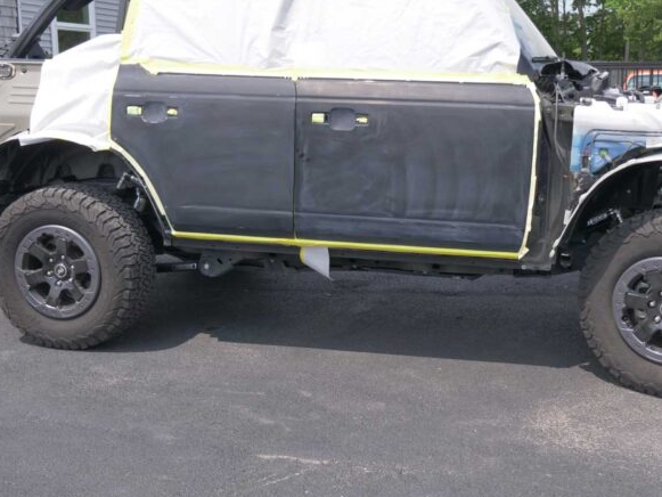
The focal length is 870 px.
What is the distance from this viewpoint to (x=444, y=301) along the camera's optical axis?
5.93 m

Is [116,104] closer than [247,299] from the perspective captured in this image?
Yes

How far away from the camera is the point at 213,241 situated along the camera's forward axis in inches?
190

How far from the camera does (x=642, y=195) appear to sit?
4459 mm

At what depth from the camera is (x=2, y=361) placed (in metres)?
4.97

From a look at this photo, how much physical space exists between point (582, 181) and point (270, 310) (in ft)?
8.12

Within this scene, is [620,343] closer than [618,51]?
Yes

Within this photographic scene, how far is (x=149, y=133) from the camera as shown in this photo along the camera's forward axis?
184 inches

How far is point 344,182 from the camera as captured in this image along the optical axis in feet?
14.5

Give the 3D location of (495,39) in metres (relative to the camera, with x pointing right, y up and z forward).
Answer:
(0.82, 1.04, 4.23)

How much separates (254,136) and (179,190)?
533 millimetres

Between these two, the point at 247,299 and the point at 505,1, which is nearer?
the point at 505,1

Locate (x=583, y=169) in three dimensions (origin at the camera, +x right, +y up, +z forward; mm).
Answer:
(1220, 380, 4081)

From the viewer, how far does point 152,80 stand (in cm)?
467

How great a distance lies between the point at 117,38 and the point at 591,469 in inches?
131

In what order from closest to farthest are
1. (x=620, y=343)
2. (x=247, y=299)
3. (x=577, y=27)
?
(x=620, y=343) → (x=247, y=299) → (x=577, y=27)

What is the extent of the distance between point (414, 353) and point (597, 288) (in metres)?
1.22

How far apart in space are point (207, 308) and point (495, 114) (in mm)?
2626

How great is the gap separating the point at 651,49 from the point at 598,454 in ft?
137

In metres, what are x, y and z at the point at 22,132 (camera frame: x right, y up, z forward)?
(-1.73, 0.66, 5.07)

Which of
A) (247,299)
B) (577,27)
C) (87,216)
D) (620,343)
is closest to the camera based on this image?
(620,343)

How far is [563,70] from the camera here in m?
4.51

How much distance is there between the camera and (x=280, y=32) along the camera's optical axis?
4.59 meters
